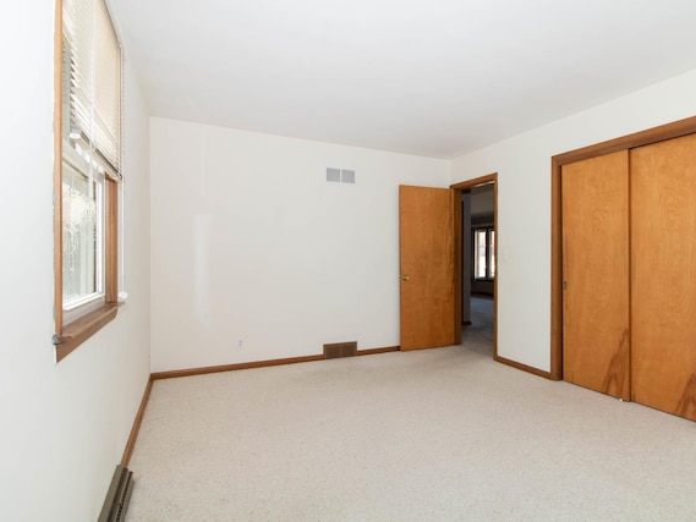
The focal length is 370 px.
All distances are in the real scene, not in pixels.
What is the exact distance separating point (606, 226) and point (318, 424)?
3.00 meters

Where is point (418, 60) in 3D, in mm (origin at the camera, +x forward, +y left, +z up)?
(2561, -493, 1381)

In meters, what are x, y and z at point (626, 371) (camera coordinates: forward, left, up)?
(3.10, -2.39, -0.94)

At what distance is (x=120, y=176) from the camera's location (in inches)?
87.9

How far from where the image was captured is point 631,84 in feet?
9.32

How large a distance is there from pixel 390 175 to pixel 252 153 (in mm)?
1755

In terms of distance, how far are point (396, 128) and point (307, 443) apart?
3084mm

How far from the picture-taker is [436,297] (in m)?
5.01

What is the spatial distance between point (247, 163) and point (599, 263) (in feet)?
12.0

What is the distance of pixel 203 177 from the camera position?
13.0 ft

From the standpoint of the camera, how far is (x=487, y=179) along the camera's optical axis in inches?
179

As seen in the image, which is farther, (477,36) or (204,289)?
(204,289)

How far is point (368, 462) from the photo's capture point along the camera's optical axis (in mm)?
2217

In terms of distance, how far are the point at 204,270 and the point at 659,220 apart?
4143 millimetres

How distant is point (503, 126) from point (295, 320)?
3086 millimetres

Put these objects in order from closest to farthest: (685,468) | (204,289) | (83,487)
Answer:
(83,487), (685,468), (204,289)

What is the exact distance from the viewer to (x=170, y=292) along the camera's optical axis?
387 centimetres

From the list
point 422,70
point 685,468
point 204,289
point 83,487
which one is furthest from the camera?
point 204,289

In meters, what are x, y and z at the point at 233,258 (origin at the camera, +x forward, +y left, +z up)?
(4.08, 1.22, 0.03)

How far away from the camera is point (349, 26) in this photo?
2.20 m

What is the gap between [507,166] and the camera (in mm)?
4227

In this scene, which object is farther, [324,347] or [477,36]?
[324,347]

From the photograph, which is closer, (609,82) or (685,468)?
(685,468)
